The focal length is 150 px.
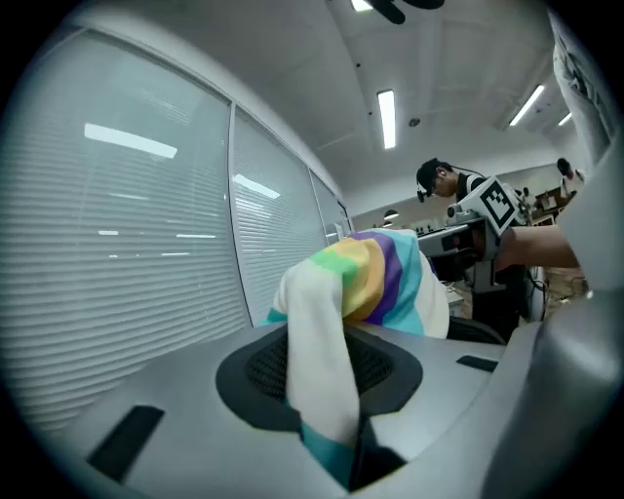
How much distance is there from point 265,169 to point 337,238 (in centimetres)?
129.4

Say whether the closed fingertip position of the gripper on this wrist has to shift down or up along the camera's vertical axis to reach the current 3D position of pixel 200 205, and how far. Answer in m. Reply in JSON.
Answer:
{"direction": "up", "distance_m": 0.211}

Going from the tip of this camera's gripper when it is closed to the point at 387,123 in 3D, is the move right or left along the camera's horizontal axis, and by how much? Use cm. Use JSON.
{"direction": "right", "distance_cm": 98.3}

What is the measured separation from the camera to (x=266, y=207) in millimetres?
781

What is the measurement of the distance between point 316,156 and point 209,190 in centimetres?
205.6

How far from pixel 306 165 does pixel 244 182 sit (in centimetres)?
113.0

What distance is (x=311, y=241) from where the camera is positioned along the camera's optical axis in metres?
1.185

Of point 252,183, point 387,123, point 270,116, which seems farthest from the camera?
point 387,123

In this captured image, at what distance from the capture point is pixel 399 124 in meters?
2.090

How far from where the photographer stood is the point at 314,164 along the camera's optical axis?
5.998 feet

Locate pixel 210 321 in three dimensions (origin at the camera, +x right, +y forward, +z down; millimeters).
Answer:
(-326, 384, 230)

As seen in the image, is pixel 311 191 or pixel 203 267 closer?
pixel 203 267

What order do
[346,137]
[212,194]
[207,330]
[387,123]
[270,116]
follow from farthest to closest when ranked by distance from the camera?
[346,137], [387,123], [270,116], [212,194], [207,330]

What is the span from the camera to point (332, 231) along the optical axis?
70.85 inches

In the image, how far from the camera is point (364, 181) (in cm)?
335.4

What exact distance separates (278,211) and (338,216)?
5.293 feet

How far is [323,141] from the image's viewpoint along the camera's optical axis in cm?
250.1

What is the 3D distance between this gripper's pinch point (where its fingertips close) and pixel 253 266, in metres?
0.564

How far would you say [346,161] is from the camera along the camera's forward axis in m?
3.234

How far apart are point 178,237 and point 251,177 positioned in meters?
0.501

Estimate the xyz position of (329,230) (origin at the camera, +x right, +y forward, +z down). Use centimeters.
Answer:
(18.6, 167.3, -21.1)

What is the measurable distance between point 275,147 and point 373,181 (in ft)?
9.804

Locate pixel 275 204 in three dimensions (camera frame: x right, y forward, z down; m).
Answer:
(-0.228, 0.863, -0.273)

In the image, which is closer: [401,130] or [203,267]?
[203,267]

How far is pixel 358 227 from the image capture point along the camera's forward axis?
362.8 cm

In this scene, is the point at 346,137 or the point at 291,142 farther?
the point at 346,137

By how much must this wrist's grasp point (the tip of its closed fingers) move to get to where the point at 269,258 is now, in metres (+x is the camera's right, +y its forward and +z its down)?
(-0.222, 0.600, -0.004)
